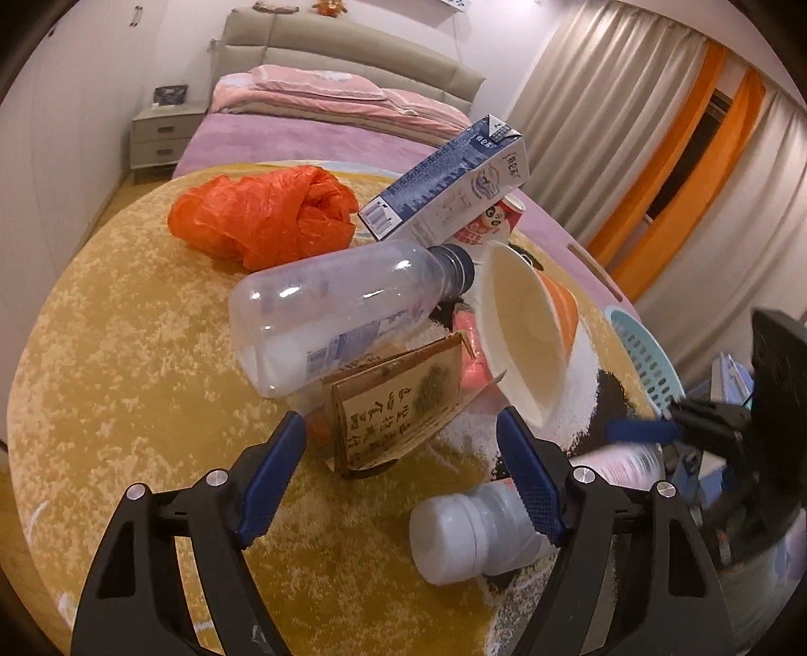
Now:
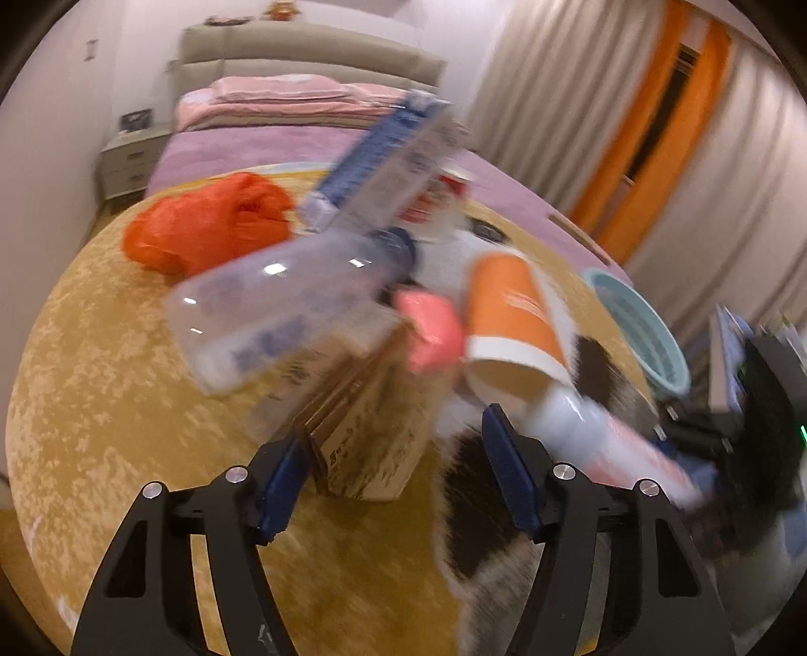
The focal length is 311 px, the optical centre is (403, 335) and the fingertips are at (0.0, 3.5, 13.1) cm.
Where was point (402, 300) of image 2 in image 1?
[457, 317]
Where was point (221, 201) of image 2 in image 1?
[288, 191]
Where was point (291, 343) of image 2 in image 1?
[355, 347]
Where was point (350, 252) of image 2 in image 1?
[419, 266]
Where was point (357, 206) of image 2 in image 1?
[422, 220]
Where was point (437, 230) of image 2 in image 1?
[484, 253]
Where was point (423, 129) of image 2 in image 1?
[494, 156]
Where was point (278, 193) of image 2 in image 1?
[346, 193]
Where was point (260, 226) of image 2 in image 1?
[324, 224]
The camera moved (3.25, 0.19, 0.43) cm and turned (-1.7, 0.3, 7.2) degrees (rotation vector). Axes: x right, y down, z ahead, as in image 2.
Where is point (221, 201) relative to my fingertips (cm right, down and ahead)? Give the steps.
Same point in image 1: (288, 191)
Lens distortion: too large to triangulate
Depth ≈ 15.3 cm
Right of the camera ≈ -11.1 cm
Down from the camera ≈ -8.2 cm
Offset = (right, down, depth) − fingertips = (-11.1, -8.2, 15.3) − (0.0, 3.5, 13.1) = (-11.1, -11.7, 2.2) cm
Would the fingertips close on that exact spot? no
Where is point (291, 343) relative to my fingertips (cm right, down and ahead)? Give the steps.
Same point in image 1: (355, 347)
Lens distortion: too large to triangulate
Depth ≈ 14.2 cm
Right of the camera ≈ -5.3 cm
Down from the camera ≈ 0.4 cm
Offset = (right, down, depth) − fingertips = (-5.3, 0.4, 14.2) − (0.0, 3.5, 13.1) = (-5.3, -3.1, 1.1) cm
Would the fingertips close on that exact spot? no
